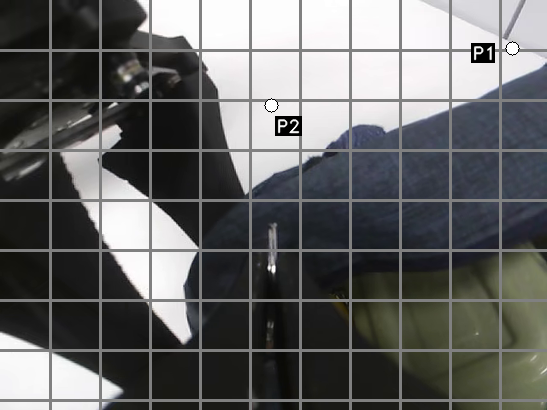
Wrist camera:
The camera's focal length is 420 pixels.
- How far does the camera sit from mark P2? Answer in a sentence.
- In camera coordinates, mark P2 has a depth of 0.472 metres.
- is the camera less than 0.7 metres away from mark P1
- yes
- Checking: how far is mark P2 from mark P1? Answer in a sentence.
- The distance of mark P2 from mark P1 is about 0.308 metres.
